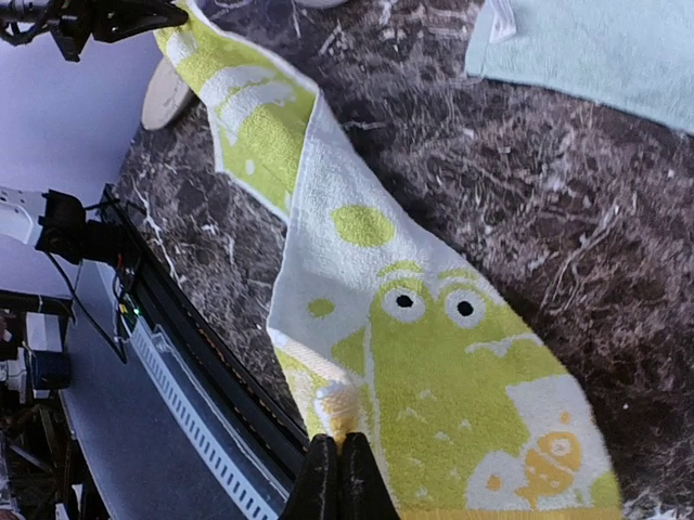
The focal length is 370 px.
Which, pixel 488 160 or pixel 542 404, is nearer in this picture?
pixel 542 404

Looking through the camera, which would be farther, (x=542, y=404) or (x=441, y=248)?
(x=441, y=248)

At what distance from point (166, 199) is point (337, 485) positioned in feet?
1.557

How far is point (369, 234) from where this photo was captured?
225 millimetres

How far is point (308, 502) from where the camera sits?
0.062 m

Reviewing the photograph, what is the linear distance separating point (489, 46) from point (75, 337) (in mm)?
845

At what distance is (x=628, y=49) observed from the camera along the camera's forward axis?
167mm

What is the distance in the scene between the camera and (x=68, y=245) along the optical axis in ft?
1.419

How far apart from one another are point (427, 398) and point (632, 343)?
122mm

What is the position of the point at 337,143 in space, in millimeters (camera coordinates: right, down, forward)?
(1, -82, 251)

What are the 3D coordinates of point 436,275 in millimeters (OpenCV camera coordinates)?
(58, 9, 213)

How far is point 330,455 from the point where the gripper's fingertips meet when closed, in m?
0.015

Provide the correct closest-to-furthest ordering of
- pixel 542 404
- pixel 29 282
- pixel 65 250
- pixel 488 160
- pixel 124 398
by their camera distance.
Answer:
pixel 542 404, pixel 488 160, pixel 65 250, pixel 124 398, pixel 29 282

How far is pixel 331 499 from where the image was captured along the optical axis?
65 millimetres

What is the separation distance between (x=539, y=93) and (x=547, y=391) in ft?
0.618

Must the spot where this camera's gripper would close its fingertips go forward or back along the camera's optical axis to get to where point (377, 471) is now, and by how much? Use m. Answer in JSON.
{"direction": "back", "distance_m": 0.021}

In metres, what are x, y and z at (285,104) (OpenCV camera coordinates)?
(-0.039, -0.119, 0.265)

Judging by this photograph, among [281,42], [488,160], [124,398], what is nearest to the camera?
[488,160]

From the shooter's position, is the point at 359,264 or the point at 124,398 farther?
the point at 124,398

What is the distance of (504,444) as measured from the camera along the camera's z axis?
0.153 metres

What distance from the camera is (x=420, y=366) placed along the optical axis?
7.29 inches

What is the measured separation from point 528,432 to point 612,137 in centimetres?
18.0

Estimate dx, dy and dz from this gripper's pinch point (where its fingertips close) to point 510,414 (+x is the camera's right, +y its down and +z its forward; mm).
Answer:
(87, 25, 69)

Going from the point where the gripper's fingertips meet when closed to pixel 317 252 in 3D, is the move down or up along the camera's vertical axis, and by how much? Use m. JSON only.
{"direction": "up", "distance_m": 0.057}

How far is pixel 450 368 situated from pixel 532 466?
0.224ft

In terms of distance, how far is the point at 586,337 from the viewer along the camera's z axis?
17.4 centimetres

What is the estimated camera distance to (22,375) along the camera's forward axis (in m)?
0.913
